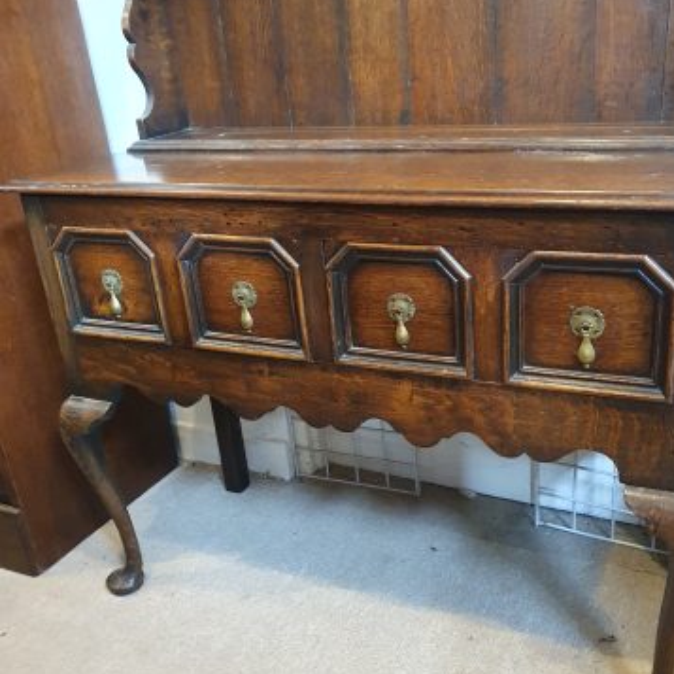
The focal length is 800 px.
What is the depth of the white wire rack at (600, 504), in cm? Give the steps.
Endpoints: (532, 512), (658, 541)
Actual size ≈ 28.0 cm
Apparent size = √((658 − 532)² + (541 − 512)²) = 129 px
Distance = focal length × actual size / apparent size = 800 × 28.0 / 129 = 173.6 cm
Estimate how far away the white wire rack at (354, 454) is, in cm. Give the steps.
Endpoints: (290, 443), (419, 462)
Actual size ≈ 32.2 cm
Apparent size = √((419 − 290)² + (462 − 443)²) = 130 px
Distance = focal length × actual size / apparent size = 800 × 32.2 / 130 = 198.2 cm
